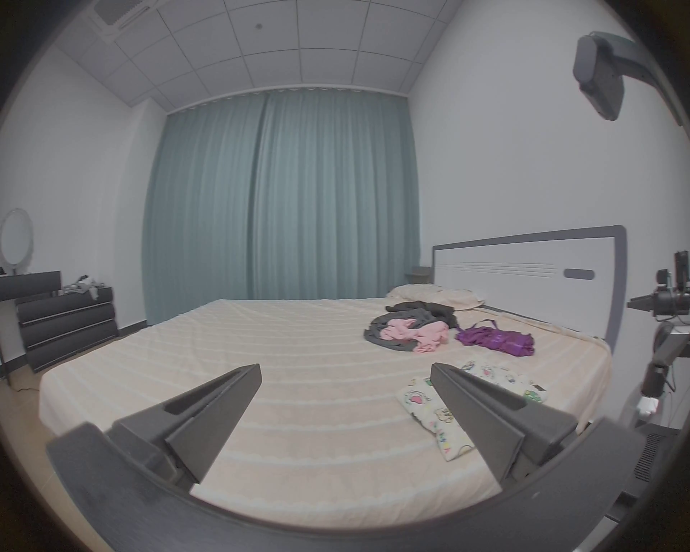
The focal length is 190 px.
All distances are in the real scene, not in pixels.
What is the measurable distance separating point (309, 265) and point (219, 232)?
1.005 meters

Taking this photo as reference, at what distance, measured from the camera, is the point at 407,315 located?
0.741 m

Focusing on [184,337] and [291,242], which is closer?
[184,337]

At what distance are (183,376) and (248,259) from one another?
1.505 meters

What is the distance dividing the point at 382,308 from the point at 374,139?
1.863 metres

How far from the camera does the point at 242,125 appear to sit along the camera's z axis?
1616 mm

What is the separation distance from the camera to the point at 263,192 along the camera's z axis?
1.701 metres

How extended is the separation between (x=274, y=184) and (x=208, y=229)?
831 mm

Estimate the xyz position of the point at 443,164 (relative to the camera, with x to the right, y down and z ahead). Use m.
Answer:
(0.892, -1.004, 1.397)

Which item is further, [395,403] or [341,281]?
[341,281]

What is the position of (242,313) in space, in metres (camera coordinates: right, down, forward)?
(-0.636, 0.234, 1.064)

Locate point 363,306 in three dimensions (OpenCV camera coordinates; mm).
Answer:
(131, 209, 1272)

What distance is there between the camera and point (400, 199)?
1.896 meters

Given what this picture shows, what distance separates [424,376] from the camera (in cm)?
44.6

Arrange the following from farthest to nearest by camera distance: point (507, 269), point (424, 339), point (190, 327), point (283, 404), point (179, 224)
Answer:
1. point (179, 224)
2. point (507, 269)
3. point (190, 327)
4. point (424, 339)
5. point (283, 404)

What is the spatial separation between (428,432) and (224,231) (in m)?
2.095

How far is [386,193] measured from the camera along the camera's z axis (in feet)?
6.143

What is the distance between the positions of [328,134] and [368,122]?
1.686 ft

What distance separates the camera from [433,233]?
1670 mm

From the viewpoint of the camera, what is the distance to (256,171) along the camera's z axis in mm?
1687

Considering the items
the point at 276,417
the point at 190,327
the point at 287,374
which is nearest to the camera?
the point at 276,417

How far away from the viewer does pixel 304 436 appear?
0.265m

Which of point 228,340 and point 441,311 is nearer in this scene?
point 228,340
